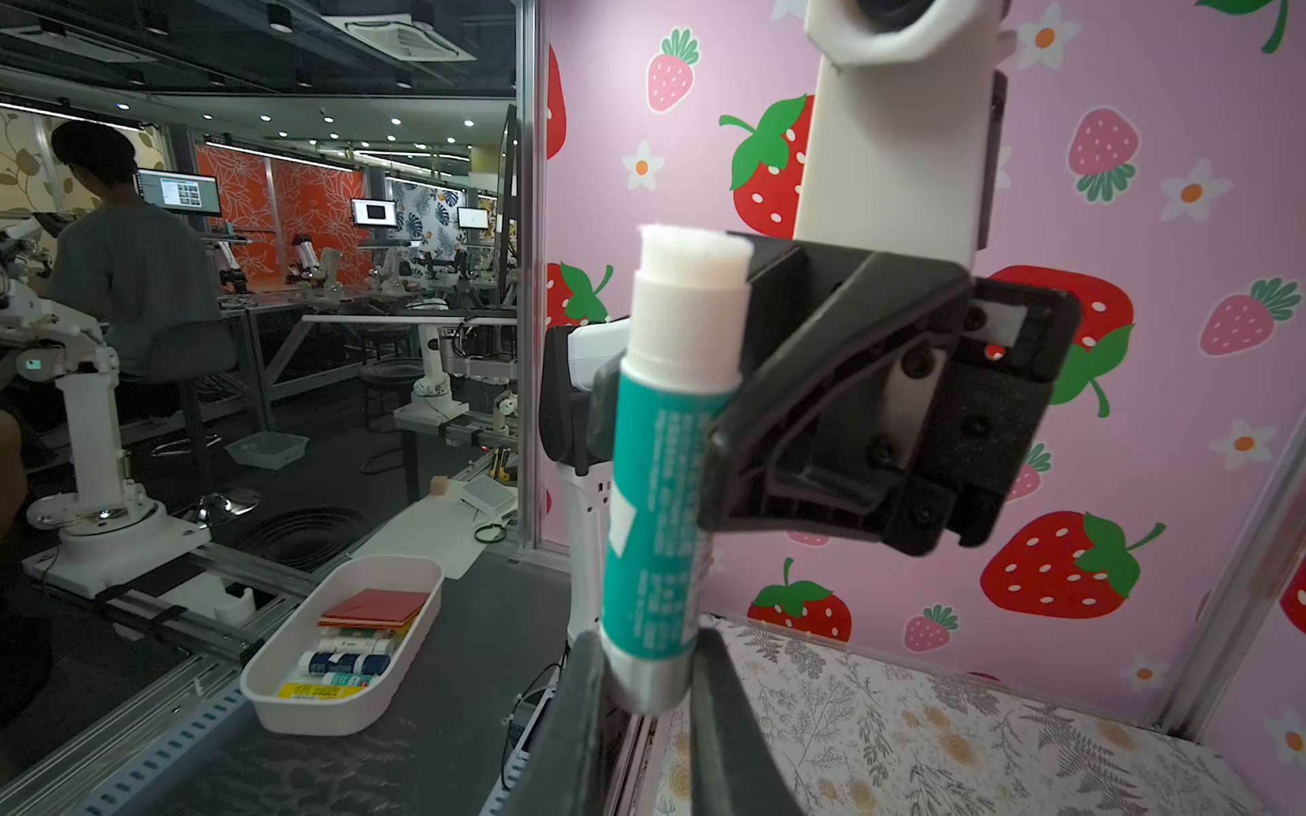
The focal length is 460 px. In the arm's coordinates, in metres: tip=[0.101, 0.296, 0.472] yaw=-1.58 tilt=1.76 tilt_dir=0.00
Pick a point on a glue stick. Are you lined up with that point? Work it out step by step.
Glue stick: pixel (671, 460)
Where the gripper would land if lowered vertically: below the picture
Error right in the picture: about 0.000 m
Error up in the picture: about -0.009 m (measured in the arm's xy plane; from this camera angle, the point appears above the landing spot)
Picture right, in the arm's axes = (cos(yaw), sin(yaw)) = (cos(-1.58), sin(-1.58)) = (-0.009, -1.000)
Picture up, in the arm's axes = (-sin(yaw), cos(yaw)) = (1.000, -0.009)
Move = error right * picture right + error up * picture up = 0.000 * (-0.009, -1.000) + (-0.009) * (1.000, -0.009) = (-0.009, 0.000) m
New position = tip + move = (0.101, 0.296) + (-0.009, 0.000) = (0.092, 0.296) m
Length of the move = sqrt((-0.009)^2 + 0.000^2) = 0.009 m
Lined up (within 0.02 m)? 0.009 < 0.02, so yes
